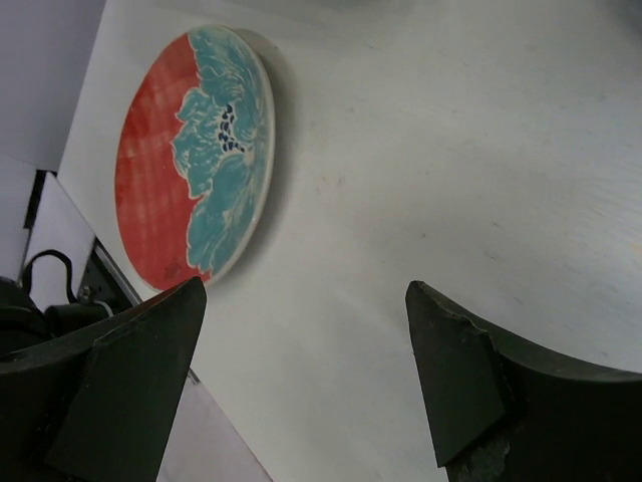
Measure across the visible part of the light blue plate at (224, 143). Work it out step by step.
Real size ≈ 18.3 cm
Opposite edges: (223, 27), (223, 274)
Size in the image = 274 - 27 = 247 px
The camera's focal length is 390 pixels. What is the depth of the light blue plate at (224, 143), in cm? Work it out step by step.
Distance from the camera = focal length * real size / size in the image = 390 * 18.3 / 247 = 28.9 cm
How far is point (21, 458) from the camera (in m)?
0.06
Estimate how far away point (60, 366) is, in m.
0.07
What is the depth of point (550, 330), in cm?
17.5
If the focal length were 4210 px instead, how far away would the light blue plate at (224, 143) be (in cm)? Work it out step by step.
Distance from the camera = focal length * real size / size in the image = 4210 * 18.3 / 247 = 311.9 cm
